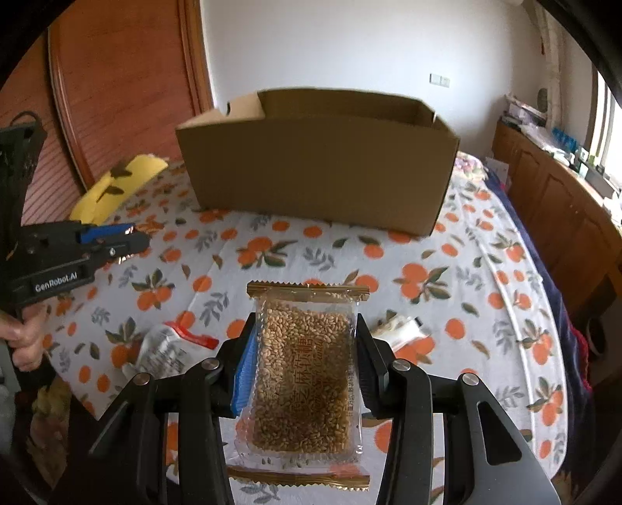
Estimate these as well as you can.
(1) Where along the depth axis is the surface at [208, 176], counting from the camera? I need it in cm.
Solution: about 26.5 cm
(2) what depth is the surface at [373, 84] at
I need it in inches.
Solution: about 57.5 in
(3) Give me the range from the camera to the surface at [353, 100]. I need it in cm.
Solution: about 34.5 cm
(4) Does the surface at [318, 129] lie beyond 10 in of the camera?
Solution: no
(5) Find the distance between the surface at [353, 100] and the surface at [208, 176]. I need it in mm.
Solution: about 277 mm
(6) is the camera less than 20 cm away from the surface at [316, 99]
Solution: no
